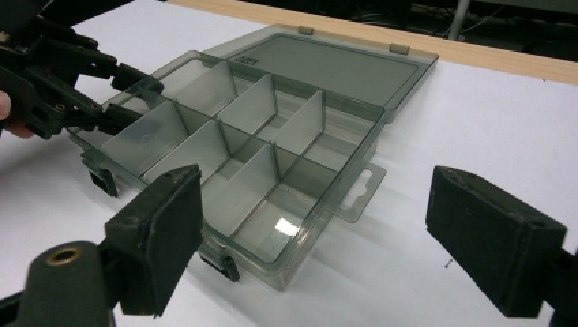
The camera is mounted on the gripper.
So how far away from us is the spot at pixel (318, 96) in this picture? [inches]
Approx. 8.4 in

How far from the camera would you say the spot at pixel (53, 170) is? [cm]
Approx. 24.7 cm

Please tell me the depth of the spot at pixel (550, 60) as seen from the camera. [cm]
Approx. 32.5 cm

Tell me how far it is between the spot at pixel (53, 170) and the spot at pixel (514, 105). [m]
Approx. 0.390 m

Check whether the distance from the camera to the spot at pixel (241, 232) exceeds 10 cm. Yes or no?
Yes

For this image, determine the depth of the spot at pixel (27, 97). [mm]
Approx. 183 mm

